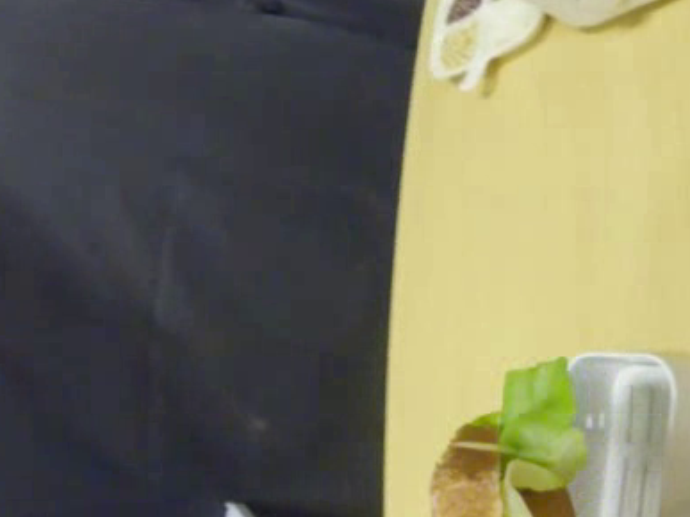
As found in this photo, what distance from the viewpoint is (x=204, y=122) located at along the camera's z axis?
83.2 cm

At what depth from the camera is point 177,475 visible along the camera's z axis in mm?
803

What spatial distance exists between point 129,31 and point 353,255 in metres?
0.558

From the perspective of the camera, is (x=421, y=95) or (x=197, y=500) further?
(x=197, y=500)

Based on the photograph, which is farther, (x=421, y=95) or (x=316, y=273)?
(x=316, y=273)

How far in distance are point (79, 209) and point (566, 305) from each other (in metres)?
0.693

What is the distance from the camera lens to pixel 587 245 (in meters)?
0.350

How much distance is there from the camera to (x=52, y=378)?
0.766m

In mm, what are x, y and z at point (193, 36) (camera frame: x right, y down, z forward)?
(-250, -396, 818)

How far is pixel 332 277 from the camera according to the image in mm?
882

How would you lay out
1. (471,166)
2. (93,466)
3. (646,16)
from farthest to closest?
1. (93,466)
2. (471,166)
3. (646,16)

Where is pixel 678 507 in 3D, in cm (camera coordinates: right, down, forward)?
(15.2, 12.9, 21.4)

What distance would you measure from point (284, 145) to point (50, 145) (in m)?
0.356

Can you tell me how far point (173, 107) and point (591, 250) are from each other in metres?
0.676

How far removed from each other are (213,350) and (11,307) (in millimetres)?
324

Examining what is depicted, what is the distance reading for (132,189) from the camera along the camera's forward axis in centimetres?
80.8

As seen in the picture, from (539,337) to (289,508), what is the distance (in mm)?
648

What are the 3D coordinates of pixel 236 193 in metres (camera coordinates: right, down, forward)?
(-0.161, -0.113, 0.848)

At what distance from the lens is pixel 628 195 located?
0.326 metres

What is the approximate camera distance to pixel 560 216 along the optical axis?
0.378 m

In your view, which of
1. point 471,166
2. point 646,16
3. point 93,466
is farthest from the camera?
point 93,466

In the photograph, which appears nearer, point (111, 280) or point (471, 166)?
point (471, 166)

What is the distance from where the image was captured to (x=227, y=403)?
2.738 feet
